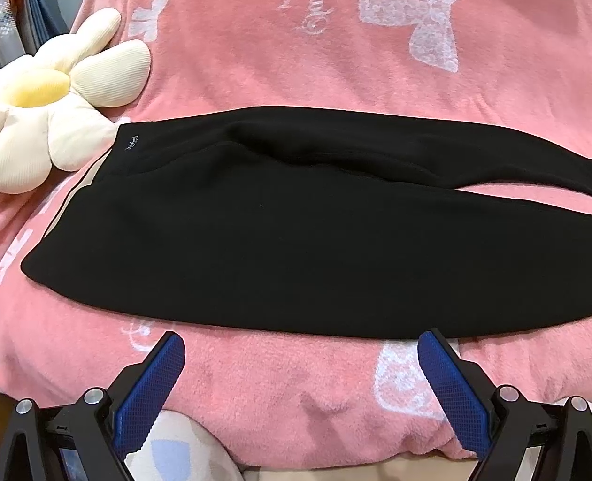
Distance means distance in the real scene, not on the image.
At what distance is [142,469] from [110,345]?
0.116 meters

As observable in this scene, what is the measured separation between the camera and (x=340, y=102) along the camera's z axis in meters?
0.451

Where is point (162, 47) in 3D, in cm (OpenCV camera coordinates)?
(-27.5, -40.0, 45.4)

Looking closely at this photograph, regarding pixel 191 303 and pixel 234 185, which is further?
pixel 234 185

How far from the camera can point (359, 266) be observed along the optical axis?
212mm

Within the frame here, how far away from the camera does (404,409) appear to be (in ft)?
0.514

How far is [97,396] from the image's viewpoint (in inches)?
2.39

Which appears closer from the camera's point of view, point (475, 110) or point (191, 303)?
point (191, 303)

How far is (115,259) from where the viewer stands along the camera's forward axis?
0.232m

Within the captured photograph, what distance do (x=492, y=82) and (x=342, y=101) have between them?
1.014 feet

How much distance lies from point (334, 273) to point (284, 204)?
7.9 centimetres

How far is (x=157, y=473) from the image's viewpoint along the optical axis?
120mm

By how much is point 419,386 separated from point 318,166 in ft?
0.718

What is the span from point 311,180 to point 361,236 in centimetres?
7.9

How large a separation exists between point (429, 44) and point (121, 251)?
582mm

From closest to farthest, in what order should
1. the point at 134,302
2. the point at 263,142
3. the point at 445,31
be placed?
the point at 134,302 < the point at 263,142 < the point at 445,31

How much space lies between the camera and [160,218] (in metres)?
0.251

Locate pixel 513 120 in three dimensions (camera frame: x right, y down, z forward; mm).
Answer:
(386, -221, 380)

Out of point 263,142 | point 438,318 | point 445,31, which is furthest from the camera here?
point 445,31

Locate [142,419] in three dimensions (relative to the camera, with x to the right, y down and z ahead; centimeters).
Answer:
(-4.7, 5.4, 6.7)

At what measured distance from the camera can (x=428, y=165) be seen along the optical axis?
12.24 inches

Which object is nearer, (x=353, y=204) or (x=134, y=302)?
(x=134, y=302)

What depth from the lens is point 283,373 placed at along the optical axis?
180 millimetres
